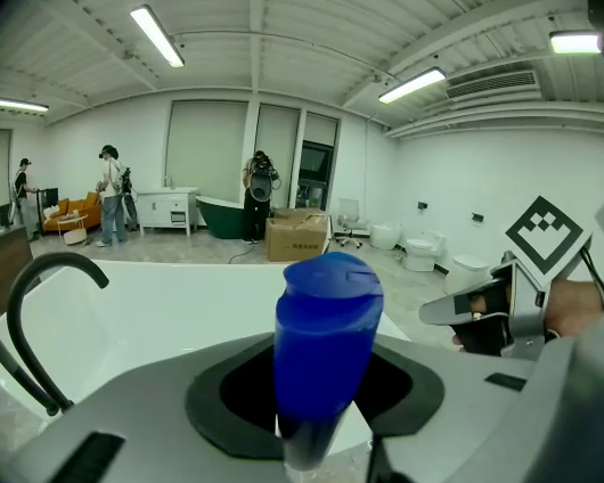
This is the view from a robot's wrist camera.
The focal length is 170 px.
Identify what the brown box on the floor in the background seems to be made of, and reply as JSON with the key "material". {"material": "cardboard"}
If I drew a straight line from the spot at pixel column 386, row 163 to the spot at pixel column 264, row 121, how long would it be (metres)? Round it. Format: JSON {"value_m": 2.8}
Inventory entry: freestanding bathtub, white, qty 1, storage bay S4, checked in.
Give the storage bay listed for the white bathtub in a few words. Storage bay S4
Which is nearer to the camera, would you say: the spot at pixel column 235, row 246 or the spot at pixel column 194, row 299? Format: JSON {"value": "spot at pixel column 194, row 299"}
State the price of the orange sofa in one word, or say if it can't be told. Unknown
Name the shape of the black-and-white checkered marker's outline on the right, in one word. Diamond
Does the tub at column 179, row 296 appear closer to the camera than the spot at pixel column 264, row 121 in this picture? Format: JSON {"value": true}
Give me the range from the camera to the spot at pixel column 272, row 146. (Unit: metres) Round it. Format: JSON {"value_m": 3.2}
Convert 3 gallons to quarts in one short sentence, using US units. 3 US gallons equal 12 quarts.
